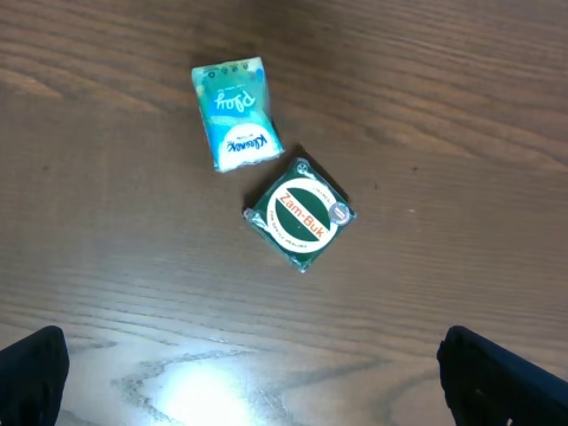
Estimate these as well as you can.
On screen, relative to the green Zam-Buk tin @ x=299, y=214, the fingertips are lower.
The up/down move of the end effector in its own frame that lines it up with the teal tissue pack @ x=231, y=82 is 4 cm up.
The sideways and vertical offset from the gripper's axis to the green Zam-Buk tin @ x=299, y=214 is 4 cm to the right and 6 cm down.
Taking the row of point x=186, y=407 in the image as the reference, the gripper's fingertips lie above it.
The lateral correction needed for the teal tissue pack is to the left.
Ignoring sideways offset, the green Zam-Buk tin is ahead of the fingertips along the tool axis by 19 cm.
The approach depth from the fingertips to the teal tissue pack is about 22 cm.
